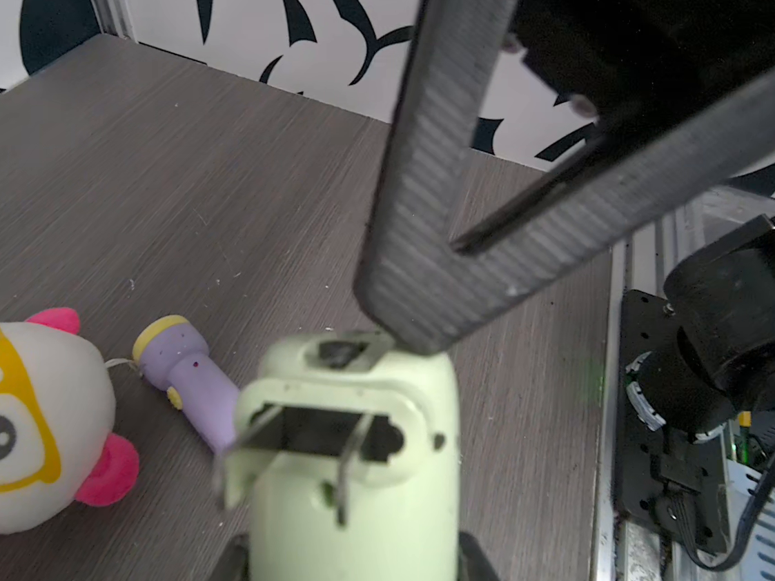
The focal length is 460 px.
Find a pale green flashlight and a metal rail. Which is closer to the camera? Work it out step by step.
Pale green flashlight: pixel (352, 547), depth ~ 6.6 cm
Metal rail: pixel (629, 547), depth ~ 30.7 cm
Compare the depths: 6.6 < 30.7
Closer to the camera: pale green flashlight
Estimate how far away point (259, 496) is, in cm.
7.0
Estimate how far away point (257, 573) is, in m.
0.073
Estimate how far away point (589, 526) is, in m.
0.315
